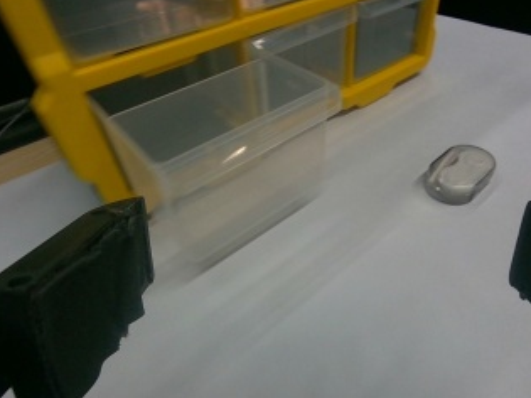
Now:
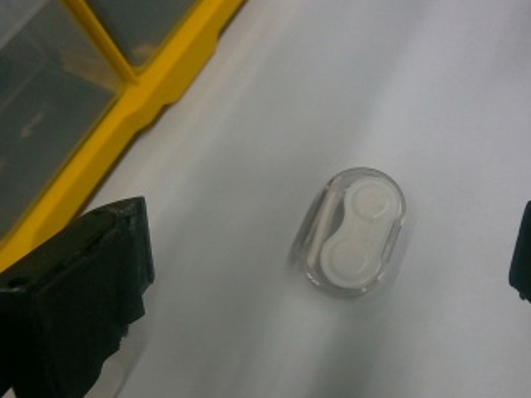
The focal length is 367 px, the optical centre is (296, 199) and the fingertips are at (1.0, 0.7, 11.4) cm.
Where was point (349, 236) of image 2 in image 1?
[459, 169]
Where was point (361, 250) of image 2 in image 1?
[465, 175]
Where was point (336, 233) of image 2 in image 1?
[451, 166]
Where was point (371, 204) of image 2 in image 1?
[476, 159]
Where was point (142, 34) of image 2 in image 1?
[366, 64]
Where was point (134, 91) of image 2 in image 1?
[345, 90]
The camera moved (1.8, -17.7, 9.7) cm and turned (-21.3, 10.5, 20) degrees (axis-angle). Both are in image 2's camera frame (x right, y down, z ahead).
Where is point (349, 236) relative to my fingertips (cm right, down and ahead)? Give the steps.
Same point in image 1: (459, 169)
Lens distortion: small
Corrected for the turn = (459, 169) rotated by (21.3, -10.5, -20) degrees = (354, -20)
Disparity in y = -20 - 236 = -256 px
Pixels from centre = -20 - 199 = -219 px
Depth = (focal length * move down - pixels from centre * move ahead) / disparity = (367 * (-17.7) - (-219) * 9.7) / (-256) = (-6495.9 - (-2124.3)) / (-256) = -4371.6 / (-256) = 17.1 cm
Right of the camera = (x - centre x) * depth / focal length = (349 - 296) * 17.1 / 367 = 2.5 cm
Down from the camera = (y - centre y) * depth / focal length = (236 - 199) * 17.1 / 367 = 1.7 cm
Offset = (right, down, depth) - fingertips = (2.5, 1.7, 17.1) - (1.0, 0.7, 11.4) = (1.5, 1.0, 5.7) cm
Would closing now pinch that exact spot? no
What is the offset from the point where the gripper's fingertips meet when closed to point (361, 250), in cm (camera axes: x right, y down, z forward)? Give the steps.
Same point in image 1: (465, 175)
Lens distortion: small
Corrected for the turn = (465, 175) rotated by (21.3, -10.5, -20) degrees = (362, -14)
Disparity in y = -14 - 250 = -264 px
Pixels from centre = -14 - 199 = -213 px
Depth = (focal length * move down - pixels from centre * move ahead) / disparity = (367 * (-17.7) - (-213) * 9.7) / (-264) = (-6495.9 - (-2066.1)) / (-264) = -4429.8 / (-264) = 16.8 cm
Right of the camera = (x - centre x) * depth / focal length = (361 - 296) * 16.8 / 367 = 3.0 cm
Down from the camera = (y - centre y) * depth / focal length = (250 - 199) * 16.8 / 367 = 2.3 cm
Offset = (right, down, depth) - fingertips = (3.0, 2.3, 16.8) - (1.0, 0.7, 11.4) = (2.0, 1.6, 5.4) cm
Would closing now pinch that exact spot? no
